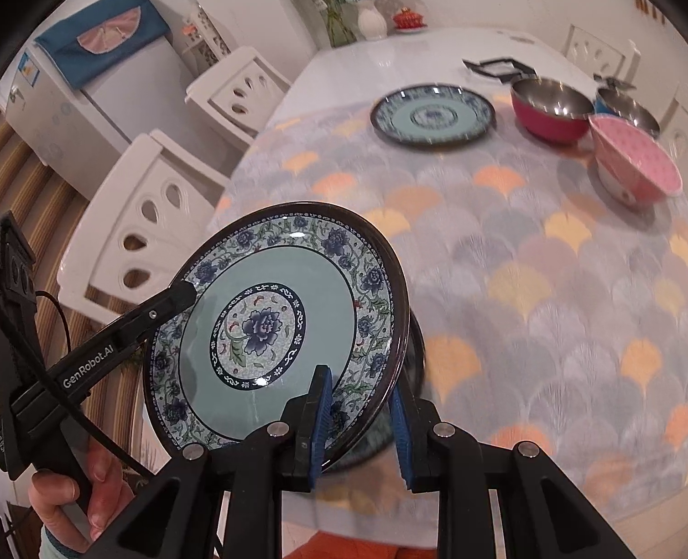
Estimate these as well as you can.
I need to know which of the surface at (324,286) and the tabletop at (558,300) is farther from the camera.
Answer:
The tabletop at (558,300).
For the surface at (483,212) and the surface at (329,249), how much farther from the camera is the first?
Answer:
0.081 meters.
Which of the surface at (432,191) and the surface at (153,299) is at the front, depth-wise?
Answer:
The surface at (153,299).
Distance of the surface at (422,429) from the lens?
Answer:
0.074 meters.
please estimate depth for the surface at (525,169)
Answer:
0.254 meters.
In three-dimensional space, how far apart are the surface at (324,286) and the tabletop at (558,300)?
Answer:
0.191 meters.
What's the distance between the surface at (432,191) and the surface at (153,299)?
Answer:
0.269 meters.
